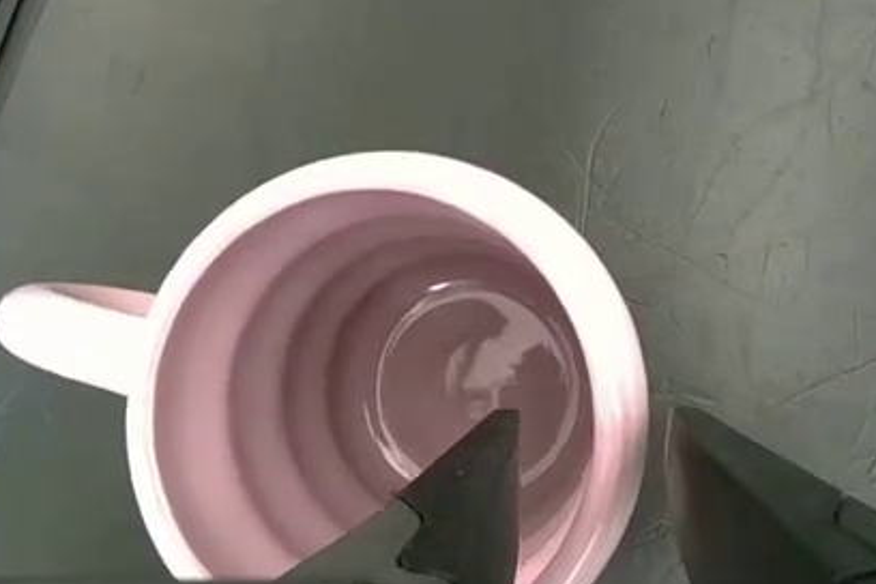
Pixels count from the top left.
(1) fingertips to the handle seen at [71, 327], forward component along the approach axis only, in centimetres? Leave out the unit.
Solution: 2.4
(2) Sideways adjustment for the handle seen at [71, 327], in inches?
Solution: 3.7 to the left
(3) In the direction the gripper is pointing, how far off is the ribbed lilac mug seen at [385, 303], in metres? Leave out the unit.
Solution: 0.062
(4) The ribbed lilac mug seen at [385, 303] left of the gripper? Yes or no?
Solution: yes
